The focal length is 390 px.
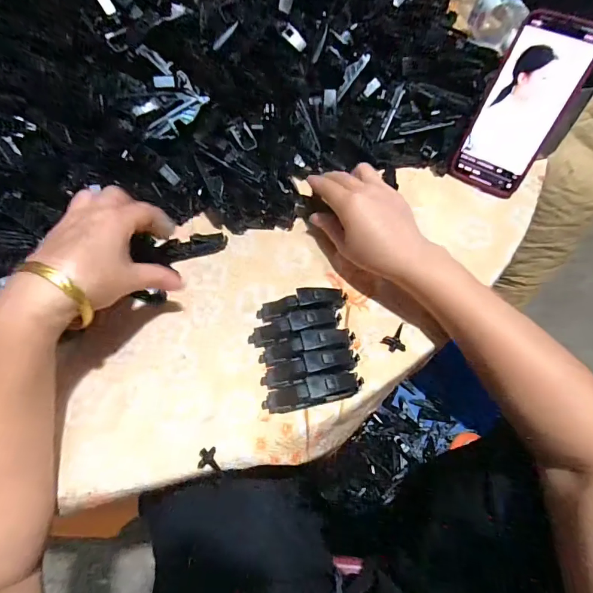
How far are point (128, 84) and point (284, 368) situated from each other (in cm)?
34.3

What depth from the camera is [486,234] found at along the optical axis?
1.294 ft

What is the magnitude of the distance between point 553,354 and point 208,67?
43.1 centimetres

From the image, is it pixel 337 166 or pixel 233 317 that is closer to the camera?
pixel 233 317

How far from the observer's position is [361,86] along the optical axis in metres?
0.447

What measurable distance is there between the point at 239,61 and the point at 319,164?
0.138 meters

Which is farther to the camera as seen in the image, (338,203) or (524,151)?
(524,151)

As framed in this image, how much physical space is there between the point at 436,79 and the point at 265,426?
1.362ft

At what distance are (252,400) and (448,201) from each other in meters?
0.300

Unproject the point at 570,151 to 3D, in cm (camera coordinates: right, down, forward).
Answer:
(55.5, -29.3, 78.6)

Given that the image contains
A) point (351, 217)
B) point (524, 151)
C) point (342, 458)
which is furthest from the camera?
point (342, 458)

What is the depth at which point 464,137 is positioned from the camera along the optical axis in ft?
1.405

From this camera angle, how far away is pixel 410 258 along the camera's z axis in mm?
330

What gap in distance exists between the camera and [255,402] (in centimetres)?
32.5

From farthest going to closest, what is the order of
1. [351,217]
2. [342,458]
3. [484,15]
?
[342,458] > [484,15] > [351,217]

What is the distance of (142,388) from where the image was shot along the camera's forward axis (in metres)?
0.327

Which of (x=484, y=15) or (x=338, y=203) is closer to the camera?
(x=338, y=203)

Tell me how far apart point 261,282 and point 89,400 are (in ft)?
0.591

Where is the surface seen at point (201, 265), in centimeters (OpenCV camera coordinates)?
(-9.5, -3.0, 39.5)

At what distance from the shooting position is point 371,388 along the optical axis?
0.330m

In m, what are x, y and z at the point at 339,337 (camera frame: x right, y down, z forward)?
(0.038, 0.036, 0.339)

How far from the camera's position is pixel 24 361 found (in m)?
0.245

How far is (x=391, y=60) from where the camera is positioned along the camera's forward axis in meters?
0.454
